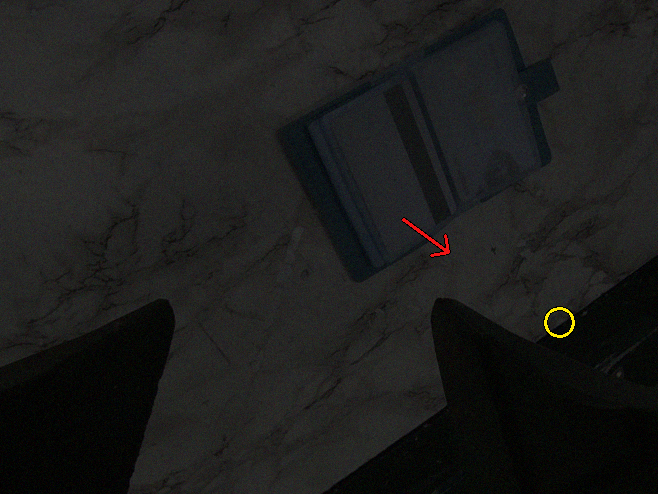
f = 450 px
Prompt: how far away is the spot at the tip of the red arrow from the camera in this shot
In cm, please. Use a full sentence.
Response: Looking through the camera, the spot at the tip of the red arrow is about 30.0 centimeters away.

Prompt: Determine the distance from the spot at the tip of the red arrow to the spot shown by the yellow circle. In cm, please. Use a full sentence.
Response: From the spot at the tip of the red arrow to the spot shown by the yellow circle it is 13.0 centimeters.

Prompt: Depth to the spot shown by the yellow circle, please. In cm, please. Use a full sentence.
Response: Measured from the camera, the spot shown by the yellow circle is 35.4 centimeters away.

